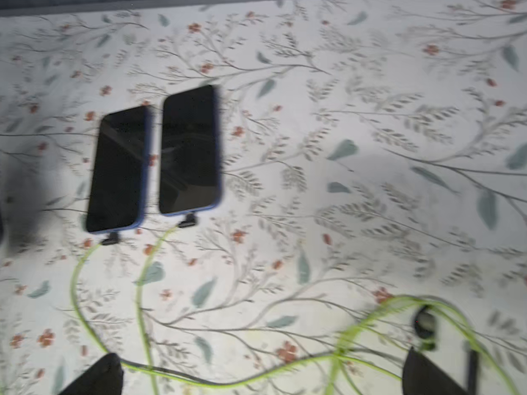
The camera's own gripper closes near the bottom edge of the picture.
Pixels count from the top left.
Would you say the tangled green earphones at (337, 351) is less than 3 in from the gripper's fingertips? Yes or no?
Answer: no
